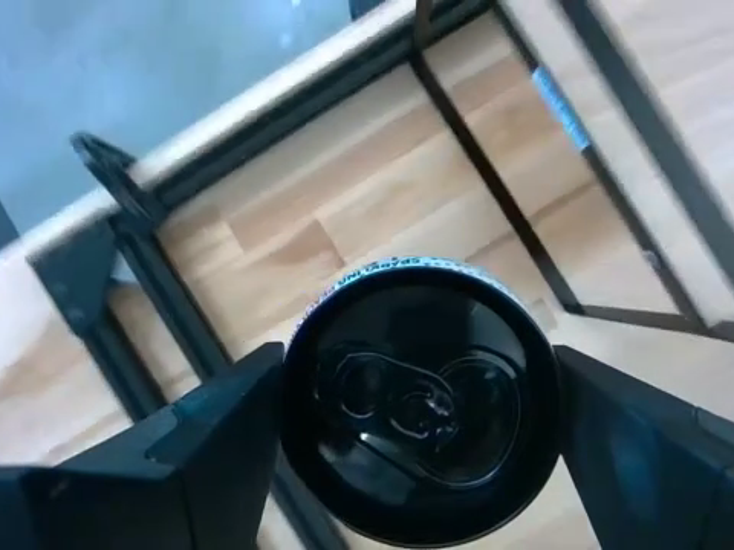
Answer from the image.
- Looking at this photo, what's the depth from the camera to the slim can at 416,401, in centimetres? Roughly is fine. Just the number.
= 9
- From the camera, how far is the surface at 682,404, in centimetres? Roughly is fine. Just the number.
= 8
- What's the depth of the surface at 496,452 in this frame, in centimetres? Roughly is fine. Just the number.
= 9
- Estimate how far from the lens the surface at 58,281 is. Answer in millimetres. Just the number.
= 332
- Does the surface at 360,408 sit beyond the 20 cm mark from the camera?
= no
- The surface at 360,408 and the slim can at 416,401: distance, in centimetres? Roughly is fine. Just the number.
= 1
